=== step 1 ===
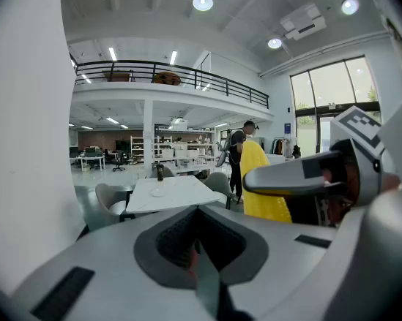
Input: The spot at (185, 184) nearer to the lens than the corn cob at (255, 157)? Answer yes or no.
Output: No
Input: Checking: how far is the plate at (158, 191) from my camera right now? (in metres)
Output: 0.93 m
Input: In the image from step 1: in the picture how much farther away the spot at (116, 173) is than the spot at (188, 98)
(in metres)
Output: 1.45 m
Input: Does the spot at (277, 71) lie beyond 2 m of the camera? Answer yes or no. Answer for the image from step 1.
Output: Yes
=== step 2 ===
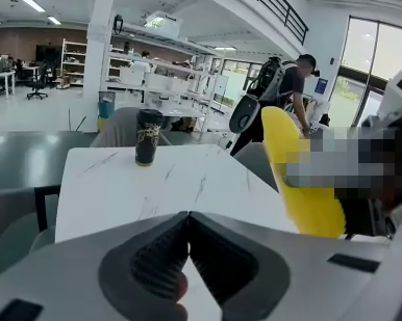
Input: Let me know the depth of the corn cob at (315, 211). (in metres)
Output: 0.11 m
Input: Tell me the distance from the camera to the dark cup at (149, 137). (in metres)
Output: 0.46 m
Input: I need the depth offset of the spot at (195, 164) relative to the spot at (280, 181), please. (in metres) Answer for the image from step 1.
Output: 3.84 m
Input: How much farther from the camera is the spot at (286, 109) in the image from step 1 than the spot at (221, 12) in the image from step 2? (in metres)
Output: 1.90 m
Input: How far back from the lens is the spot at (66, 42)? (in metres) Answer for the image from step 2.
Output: 3.45 m
